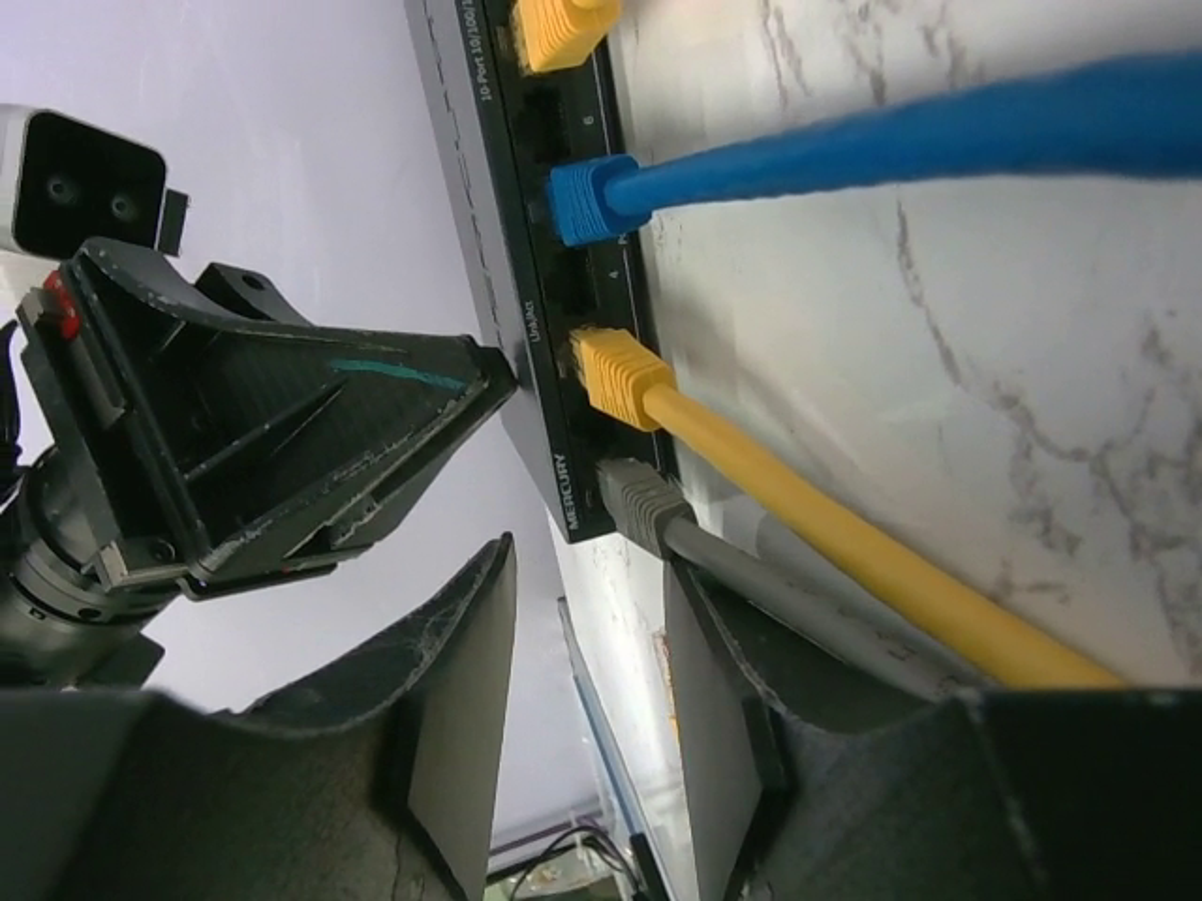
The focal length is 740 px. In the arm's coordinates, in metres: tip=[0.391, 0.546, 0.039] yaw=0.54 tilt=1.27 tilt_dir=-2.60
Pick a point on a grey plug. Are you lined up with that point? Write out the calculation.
Grey plug: at (643, 500)
Spot straight below the gripper: (706, 523)
Error right in the picture ≈ 0.003 m
Error up in the picture ≈ 0.018 m
Picture right, in the arm's axes = (cos(yaw), sin(yaw)) = (cos(0.54), sin(0.54)) = (0.858, 0.514)
Picture up, in the arm's axes = (-sin(yaw), cos(yaw)) = (-0.514, 0.858)
Move = error right × picture right + error up × picture up = 0.003 × (0.858, 0.514) + 0.018 × (-0.514, 0.858) = (-0.007, 0.017) m
New position = tip + move = (0.391, 0.546) + (-0.007, 0.017) = (0.384, 0.563) m
Distance to move = √((-0.007)² + 0.017²) = 0.018 m
Lined up (within 0.02 m)? 0.018 < 0.02, so yes
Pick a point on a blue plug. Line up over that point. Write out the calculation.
Blue plug: at (586, 198)
Spot straight below the gripper: (706, 523)
Error right in the picture ≈ -0.025 m
Error up in the picture ≈ 0.064 m
Picture right, in the arm's axes = (cos(yaw), sin(yaw)) = (cos(0.54), sin(0.54)) = (0.858, 0.514)
Picture up, in the arm's axes = (-sin(yaw), cos(yaw)) = (-0.514, 0.858)
Move = error right × picture right + error up × picture up = -0.025 × (0.858, 0.514) + 0.064 × (-0.514, 0.858) = (-0.054, 0.042) m
New position = tip + move = (0.391, 0.546) + (-0.054, 0.042) = (0.337, 0.588) m
Distance to move = √((-0.054)² + 0.042²) = 0.068 m
Lined up already (within 0.02 m)? 0.068 ≥ 0.02, so no
